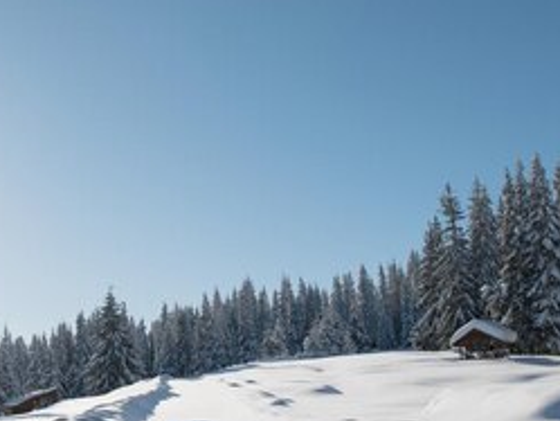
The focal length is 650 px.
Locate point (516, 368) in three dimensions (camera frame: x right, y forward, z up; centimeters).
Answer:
(1439, 4343, -1011)

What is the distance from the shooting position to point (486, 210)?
69109 mm

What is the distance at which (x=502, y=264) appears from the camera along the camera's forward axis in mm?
58047

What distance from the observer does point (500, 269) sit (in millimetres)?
60347

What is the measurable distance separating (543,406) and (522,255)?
3558 centimetres

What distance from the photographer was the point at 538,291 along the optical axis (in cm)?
5507

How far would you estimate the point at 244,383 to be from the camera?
52326mm

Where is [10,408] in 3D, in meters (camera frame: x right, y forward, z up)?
(-23.24, 51.90, -17.02)

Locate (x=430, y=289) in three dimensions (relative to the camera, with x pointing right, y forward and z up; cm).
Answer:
(1450, 6883, -824)

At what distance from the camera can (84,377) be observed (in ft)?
229

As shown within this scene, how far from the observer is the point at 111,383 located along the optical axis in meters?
66.5

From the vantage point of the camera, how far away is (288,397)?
40.5 m

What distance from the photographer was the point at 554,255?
2143 inches

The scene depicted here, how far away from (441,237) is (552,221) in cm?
1230
